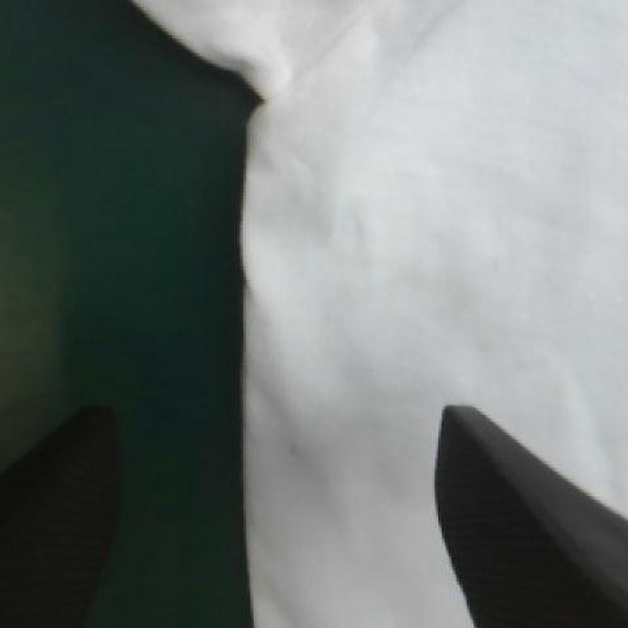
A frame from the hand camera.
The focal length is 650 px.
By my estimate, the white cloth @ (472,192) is 5.5 in from the camera.
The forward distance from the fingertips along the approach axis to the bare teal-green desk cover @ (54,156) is 1.3 in.
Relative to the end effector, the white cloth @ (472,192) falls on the right.
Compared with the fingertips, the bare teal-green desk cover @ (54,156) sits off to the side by 1.9 in to the left.
